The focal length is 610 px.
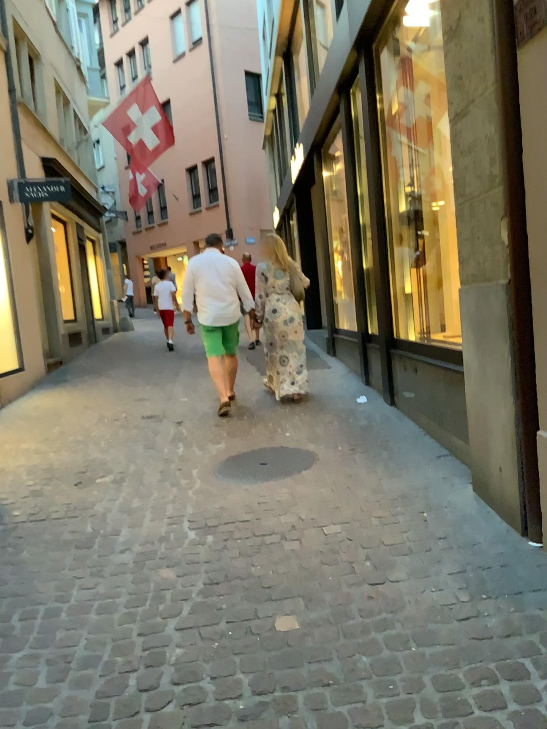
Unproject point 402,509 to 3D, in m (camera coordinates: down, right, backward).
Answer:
(0.79, 0.67, -3.14)

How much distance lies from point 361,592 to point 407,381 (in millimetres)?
2788

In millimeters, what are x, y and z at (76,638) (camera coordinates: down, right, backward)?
(1082, -751, -2344)

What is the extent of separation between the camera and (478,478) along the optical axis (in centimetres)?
310

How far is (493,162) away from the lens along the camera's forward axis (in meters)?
2.66

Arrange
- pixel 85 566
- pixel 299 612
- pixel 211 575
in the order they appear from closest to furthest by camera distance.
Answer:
pixel 299 612, pixel 211 575, pixel 85 566

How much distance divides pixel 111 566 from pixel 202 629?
76 cm

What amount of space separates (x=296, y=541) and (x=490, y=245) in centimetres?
165

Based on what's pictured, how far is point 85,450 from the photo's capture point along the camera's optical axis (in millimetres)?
4852

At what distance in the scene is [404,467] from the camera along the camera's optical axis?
376cm

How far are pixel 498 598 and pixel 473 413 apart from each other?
3.06ft

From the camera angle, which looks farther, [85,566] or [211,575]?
[85,566]

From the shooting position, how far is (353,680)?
1.93 m

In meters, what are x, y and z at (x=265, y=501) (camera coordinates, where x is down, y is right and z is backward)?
(0.83, -0.04, -3.50)

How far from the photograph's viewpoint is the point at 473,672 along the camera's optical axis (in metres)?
1.90

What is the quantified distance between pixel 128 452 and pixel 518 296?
126 inches

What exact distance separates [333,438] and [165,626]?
2.41 meters

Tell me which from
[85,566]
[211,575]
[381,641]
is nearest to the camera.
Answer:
[381,641]

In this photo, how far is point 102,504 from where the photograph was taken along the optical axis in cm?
367

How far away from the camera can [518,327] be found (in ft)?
8.46

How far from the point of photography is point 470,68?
9.20 ft

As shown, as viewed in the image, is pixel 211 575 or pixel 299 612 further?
pixel 211 575
